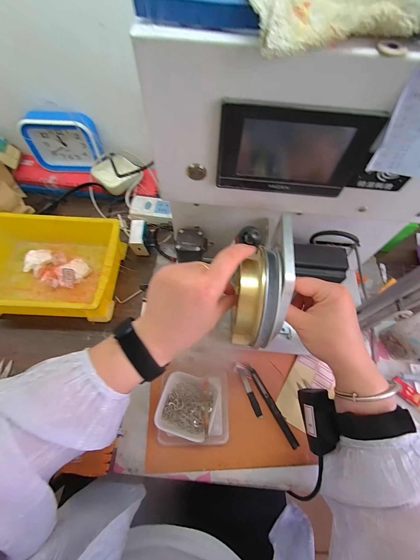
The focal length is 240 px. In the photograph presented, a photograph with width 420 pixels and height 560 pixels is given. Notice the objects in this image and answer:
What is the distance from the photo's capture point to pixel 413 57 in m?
0.18

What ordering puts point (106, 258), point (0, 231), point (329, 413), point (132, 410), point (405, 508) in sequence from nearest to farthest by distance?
point (405, 508) < point (329, 413) < point (132, 410) < point (106, 258) < point (0, 231)

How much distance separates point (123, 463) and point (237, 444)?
0.549 ft

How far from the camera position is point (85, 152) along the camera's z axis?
555 mm

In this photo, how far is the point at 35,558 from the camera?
19.3 centimetres

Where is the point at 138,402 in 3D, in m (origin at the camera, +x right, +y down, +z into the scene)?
(-0.113, 0.195, 0.369)

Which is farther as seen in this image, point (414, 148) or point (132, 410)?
point (132, 410)

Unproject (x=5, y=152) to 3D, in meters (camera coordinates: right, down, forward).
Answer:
(-0.443, -0.273, 0.549)

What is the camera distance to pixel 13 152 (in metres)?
0.57

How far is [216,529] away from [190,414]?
287 mm

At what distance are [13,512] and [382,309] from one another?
45.3cm

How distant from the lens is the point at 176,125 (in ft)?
0.78

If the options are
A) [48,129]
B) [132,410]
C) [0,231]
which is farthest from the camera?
[48,129]

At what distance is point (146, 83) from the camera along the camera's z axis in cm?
20.7

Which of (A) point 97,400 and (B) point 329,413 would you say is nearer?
(A) point 97,400

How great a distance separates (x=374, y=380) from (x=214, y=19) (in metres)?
0.33

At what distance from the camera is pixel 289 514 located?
413mm

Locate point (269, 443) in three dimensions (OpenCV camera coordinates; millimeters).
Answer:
(90, 247, 346)

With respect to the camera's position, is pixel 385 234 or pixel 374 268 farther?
pixel 374 268

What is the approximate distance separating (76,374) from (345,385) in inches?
10.53

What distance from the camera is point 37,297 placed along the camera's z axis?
45.0 cm

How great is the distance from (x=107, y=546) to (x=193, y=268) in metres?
0.27

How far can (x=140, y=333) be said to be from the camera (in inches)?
9.60
